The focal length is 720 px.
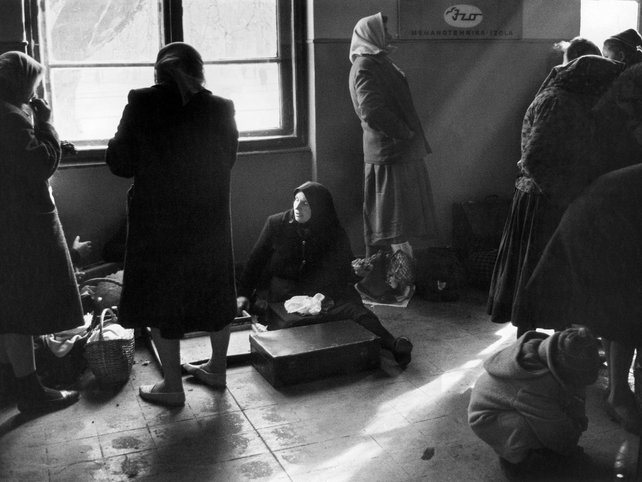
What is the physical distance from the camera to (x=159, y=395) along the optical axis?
3748mm

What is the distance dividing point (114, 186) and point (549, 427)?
3723mm

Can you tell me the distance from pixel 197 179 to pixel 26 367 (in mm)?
1320

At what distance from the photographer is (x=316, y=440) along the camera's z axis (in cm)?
334

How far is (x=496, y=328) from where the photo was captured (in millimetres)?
4955

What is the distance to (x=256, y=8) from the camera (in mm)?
5668

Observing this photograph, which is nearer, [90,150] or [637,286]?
[637,286]

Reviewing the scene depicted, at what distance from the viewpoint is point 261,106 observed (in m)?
5.87

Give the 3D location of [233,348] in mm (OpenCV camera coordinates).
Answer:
(-538, 662, 4413)

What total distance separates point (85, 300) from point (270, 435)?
184cm

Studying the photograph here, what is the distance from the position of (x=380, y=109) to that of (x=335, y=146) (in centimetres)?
65

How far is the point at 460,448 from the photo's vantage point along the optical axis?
325 centimetres

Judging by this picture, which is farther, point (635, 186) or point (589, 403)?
point (589, 403)

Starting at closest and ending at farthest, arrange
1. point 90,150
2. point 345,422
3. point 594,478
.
1. point 594,478
2. point 345,422
3. point 90,150

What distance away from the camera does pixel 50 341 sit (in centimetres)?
396

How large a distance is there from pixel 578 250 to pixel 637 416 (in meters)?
0.86

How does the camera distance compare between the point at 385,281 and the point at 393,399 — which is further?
the point at 385,281

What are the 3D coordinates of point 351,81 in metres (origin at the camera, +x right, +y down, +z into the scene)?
(0.24, -1.25, 5.62)

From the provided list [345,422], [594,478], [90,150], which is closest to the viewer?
[594,478]

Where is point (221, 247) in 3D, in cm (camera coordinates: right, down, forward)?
(-50, 3, 359)

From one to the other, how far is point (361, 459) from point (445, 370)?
3.97ft

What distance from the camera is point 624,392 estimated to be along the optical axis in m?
3.50

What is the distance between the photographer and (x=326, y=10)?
5.74m
